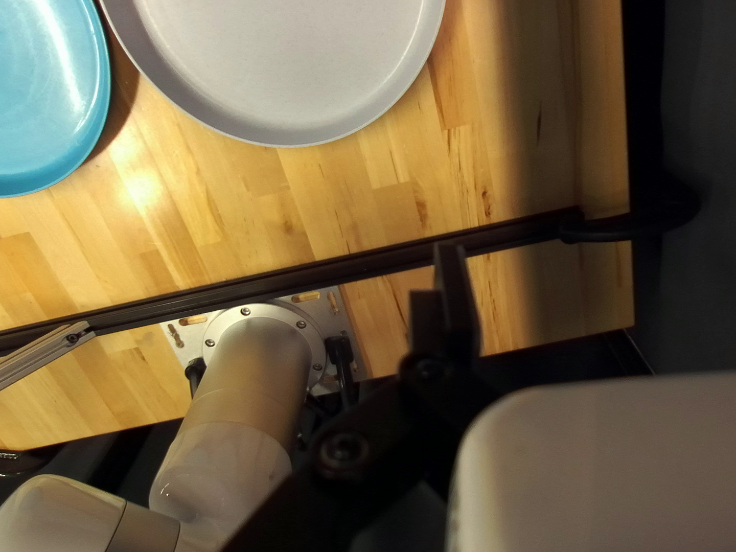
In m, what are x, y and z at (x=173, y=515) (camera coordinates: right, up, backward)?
(-0.118, -0.146, -0.337)

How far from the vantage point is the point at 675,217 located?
448 mm

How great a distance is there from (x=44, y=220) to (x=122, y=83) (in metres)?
0.16

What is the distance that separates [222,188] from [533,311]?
0.33 meters

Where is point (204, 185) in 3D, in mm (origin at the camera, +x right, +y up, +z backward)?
(-145, 81, -490)

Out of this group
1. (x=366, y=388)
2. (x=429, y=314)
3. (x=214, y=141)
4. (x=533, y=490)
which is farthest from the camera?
(x=366, y=388)

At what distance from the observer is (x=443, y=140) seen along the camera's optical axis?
0.46m

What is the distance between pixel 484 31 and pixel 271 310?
0.32 meters

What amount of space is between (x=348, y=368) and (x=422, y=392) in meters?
0.49

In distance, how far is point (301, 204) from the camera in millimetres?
497

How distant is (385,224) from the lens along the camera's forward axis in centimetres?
50.4

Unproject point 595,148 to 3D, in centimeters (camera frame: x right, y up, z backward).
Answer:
(19.8, 11.1, -46.2)

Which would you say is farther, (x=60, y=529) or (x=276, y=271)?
(x=276, y=271)

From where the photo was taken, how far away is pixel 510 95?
1.455ft

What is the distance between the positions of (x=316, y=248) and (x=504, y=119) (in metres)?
0.21

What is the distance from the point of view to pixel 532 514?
0.06m

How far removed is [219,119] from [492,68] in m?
0.23

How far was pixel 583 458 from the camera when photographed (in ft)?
0.22

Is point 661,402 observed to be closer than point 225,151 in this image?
Yes

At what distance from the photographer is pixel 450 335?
0.11m

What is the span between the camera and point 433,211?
1.626 ft

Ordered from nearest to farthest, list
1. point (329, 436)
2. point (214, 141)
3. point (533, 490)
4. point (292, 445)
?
point (533, 490)
point (329, 436)
point (292, 445)
point (214, 141)

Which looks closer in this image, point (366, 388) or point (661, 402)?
point (661, 402)
